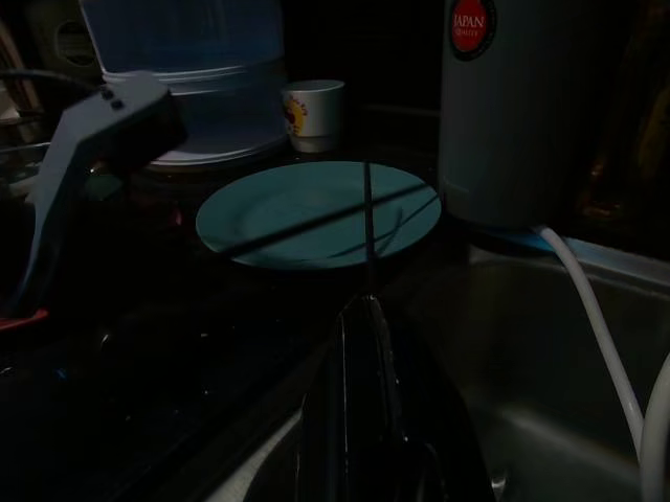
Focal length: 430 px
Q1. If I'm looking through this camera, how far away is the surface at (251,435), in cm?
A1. 23.9 cm

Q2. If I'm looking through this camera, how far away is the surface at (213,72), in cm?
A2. 51.4 cm

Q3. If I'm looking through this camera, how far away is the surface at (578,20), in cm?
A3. 28.3 cm

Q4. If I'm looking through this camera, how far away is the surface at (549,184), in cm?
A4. 35.5 cm

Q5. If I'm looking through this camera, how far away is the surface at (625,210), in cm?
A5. 38.0 cm

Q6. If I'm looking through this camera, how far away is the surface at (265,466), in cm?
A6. 23.7 cm

